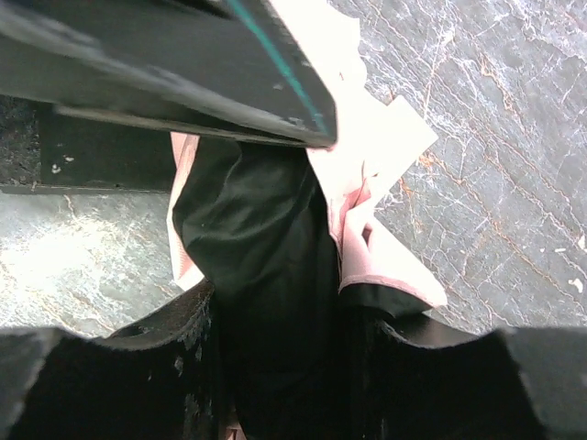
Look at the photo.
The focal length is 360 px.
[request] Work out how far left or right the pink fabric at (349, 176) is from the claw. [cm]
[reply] Right by 1.9 cm.
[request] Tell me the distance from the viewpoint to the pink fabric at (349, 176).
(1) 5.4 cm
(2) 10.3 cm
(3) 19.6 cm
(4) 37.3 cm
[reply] 2
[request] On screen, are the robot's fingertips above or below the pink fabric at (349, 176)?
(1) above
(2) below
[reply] 2
